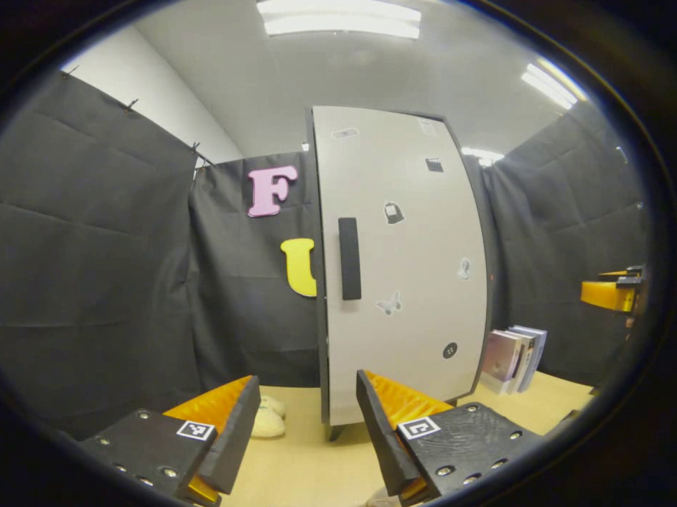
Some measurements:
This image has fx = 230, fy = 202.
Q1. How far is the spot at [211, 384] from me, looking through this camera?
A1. 35.8 in.

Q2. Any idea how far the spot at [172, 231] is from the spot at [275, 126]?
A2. 94.6 in.

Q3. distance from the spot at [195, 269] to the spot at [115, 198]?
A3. 24.0 in.

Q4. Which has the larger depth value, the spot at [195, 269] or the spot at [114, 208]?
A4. The spot at [195, 269].

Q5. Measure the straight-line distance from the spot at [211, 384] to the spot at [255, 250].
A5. 35.4 in.

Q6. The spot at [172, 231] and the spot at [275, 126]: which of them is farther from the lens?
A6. The spot at [275, 126].

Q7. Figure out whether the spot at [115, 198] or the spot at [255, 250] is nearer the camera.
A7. The spot at [115, 198].

